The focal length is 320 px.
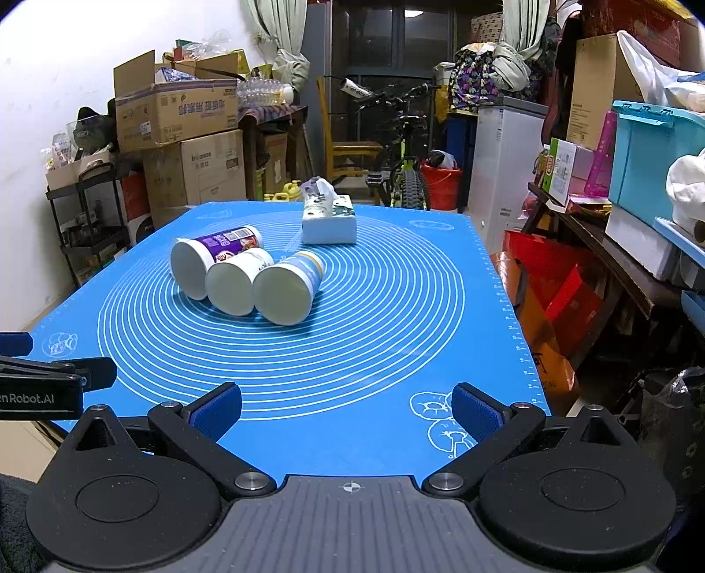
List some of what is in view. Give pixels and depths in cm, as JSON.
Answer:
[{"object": "purple-labelled cup", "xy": [207, 260], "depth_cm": 36.3}, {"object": "white cup", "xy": [236, 282], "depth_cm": 34.8}, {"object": "blue-banded cup", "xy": [287, 289], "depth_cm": 33.4}, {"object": "tissue box", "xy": [328, 221], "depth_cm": 51.4}]

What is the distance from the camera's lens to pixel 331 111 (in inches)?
88.99

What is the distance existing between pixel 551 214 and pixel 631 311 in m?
0.672

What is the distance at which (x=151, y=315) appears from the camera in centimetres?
36.5

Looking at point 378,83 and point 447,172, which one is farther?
point 378,83

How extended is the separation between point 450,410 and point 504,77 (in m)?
1.937

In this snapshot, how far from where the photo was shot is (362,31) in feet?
7.427

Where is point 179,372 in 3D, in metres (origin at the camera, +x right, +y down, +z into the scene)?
(-0.168, 0.061, 0.289)

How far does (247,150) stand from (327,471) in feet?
4.842

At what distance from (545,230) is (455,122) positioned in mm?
1253

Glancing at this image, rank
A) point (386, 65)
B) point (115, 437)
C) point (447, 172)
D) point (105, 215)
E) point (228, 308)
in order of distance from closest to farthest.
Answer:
1. point (115, 437)
2. point (228, 308)
3. point (105, 215)
4. point (447, 172)
5. point (386, 65)

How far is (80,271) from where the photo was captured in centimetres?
108.1

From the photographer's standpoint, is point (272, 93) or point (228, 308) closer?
point (228, 308)

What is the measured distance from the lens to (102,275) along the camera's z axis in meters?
0.459

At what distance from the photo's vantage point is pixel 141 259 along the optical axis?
50.5cm

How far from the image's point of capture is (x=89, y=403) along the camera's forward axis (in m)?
0.238

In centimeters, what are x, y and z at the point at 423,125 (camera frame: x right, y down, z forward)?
(24.8, -62.6, 97.7)

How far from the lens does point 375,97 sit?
1275 millimetres
